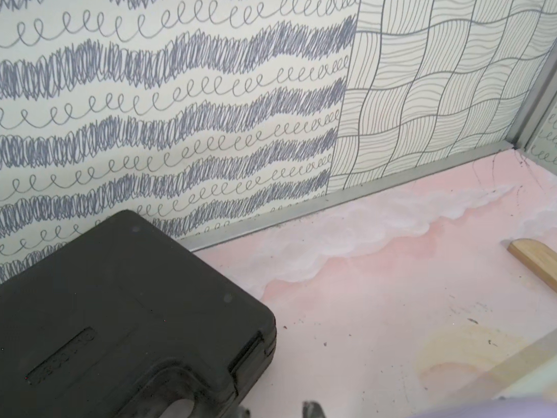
1. Tell me how much more distant the surface at (376, 225) is than the surface at (345, 33).
6.6 cm
2. What depth does the camera see the black plastic case near (29, 358) at?
21.4 cm
3. The surface at (376, 225) from the surface at (396, 75), distance?
16.8 cm
